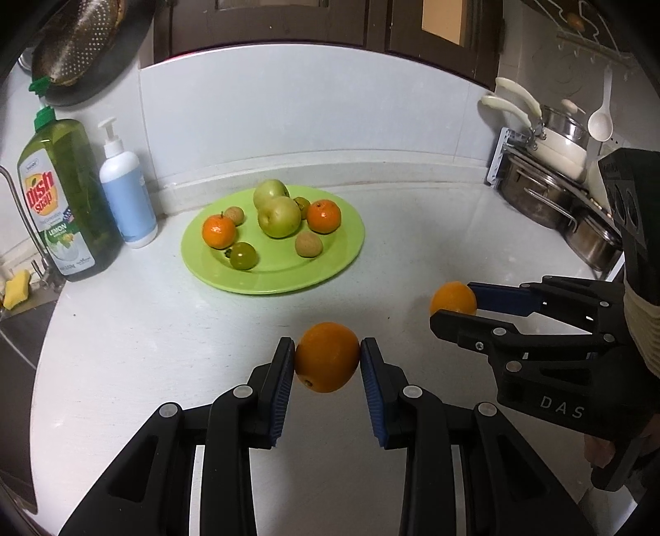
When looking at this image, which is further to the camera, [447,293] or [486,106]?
[486,106]

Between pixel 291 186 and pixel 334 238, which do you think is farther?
pixel 291 186

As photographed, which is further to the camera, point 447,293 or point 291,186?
point 291,186

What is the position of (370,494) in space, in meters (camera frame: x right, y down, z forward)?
(0.029, 0.140, 0.120)

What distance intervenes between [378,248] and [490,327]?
0.203 metres

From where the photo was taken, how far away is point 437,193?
440mm

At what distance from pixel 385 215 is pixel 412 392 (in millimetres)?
319

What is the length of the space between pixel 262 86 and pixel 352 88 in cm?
14.0

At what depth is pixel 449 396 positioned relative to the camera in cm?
17.1

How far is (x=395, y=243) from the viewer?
0.310 metres

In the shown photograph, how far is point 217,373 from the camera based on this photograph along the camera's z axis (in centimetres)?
17.8

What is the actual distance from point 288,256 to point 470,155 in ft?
1.676

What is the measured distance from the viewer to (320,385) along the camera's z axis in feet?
0.355

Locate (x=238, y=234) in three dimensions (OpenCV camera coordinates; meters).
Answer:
(-0.110, -0.057, 0.300)

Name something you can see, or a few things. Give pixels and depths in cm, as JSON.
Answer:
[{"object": "white counter", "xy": [124, 351], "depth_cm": 17.8}]

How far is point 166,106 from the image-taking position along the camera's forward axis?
0.239 metres

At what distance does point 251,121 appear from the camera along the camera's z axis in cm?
31.0

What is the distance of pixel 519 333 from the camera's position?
0.320 feet
